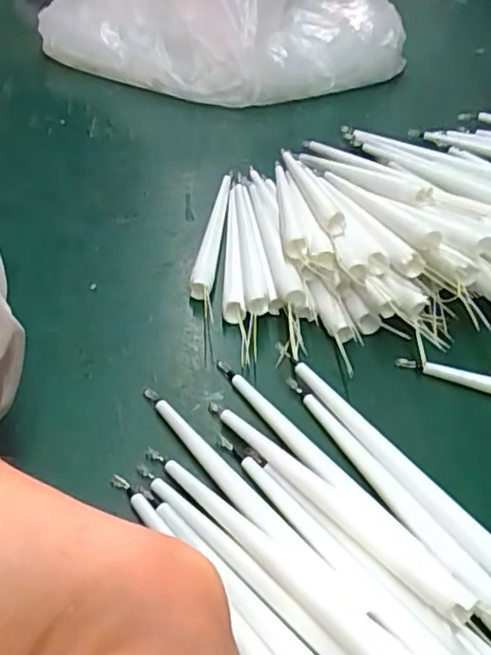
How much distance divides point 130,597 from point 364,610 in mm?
120

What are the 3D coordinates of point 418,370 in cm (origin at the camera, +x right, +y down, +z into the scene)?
(7.7, 2.0, 27.9)

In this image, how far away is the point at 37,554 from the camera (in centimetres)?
9.5

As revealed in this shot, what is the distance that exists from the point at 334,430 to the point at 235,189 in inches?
7.15

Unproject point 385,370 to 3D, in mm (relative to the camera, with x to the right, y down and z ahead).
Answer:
(64, 20, 282)

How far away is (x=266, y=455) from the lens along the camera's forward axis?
0.766 ft

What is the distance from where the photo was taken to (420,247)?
28.7 centimetres

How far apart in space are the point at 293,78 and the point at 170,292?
25.0cm

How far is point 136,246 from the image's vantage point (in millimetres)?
342

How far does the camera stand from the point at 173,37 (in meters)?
0.471

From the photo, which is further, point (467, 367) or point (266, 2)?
point (266, 2)

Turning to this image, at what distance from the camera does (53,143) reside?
0.415 m

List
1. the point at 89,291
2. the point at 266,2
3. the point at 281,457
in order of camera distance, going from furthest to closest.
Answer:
the point at 266,2
the point at 89,291
the point at 281,457

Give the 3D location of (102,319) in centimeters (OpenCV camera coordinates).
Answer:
(-6.9, -0.3, 29.6)

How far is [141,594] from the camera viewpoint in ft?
0.303

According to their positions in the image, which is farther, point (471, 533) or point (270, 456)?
point (270, 456)

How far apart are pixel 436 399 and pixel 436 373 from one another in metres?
0.012

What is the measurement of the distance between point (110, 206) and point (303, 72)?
8.21 inches

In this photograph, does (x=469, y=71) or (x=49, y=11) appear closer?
(x=49, y=11)

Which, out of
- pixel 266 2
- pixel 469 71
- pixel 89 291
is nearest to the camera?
pixel 89 291

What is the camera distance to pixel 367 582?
0.637 ft

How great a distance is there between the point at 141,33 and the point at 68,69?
2.80 inches

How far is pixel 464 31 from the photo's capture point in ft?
1.970
